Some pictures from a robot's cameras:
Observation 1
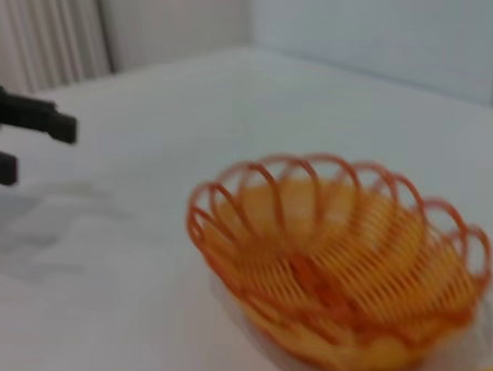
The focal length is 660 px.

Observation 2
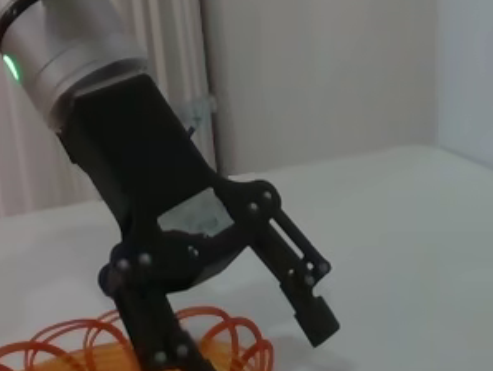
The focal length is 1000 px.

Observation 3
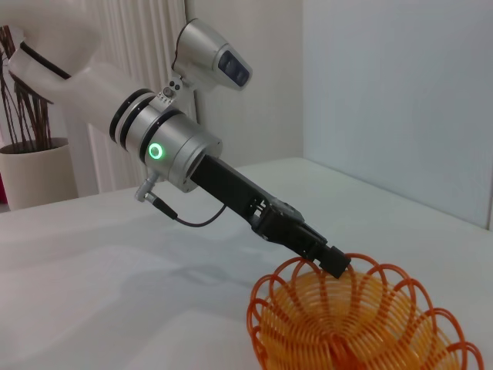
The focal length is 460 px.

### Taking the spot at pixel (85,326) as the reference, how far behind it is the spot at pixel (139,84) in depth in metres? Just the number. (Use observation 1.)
0.452

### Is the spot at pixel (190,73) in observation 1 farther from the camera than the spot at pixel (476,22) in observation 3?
Yes

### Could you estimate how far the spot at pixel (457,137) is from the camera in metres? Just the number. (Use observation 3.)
0.608

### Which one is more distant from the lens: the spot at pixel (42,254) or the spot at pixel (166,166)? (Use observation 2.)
spot at pixel (42,254)

